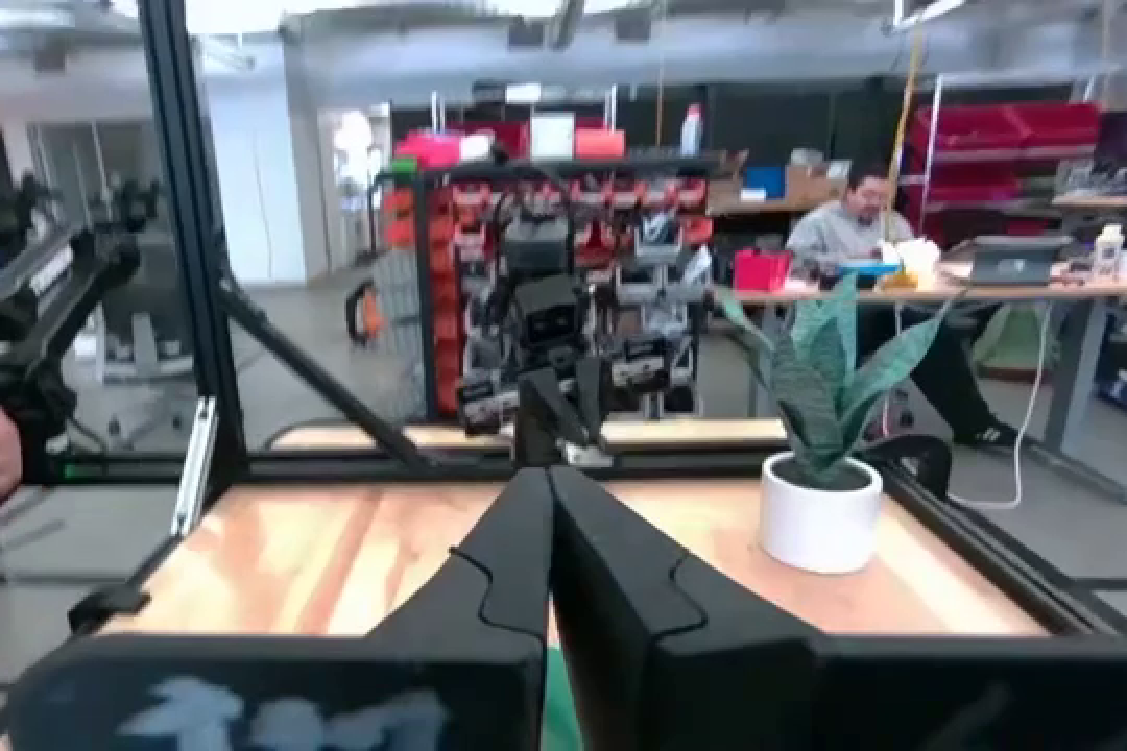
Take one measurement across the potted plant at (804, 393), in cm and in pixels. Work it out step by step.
Real span ≈ 23.4 cm
Opposite edges: (760, 538), (839, 281)
Span in the image = sqrt((839 - 760)^2 + (538 - 281)^2) = 269 px
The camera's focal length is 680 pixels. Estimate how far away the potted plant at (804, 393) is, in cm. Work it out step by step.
Distance from the camera = focal length * real span / span in the image = 680 * 23.4 / 269 = 59.2 cm
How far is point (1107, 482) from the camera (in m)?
2.29
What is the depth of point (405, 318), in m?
2.76
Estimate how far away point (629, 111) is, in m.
3.92
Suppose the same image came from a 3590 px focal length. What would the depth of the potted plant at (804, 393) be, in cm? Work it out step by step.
Distance from the camera = focal length * real span / span in the image = 3590 * 23.4 / 269 = 312.3 cm
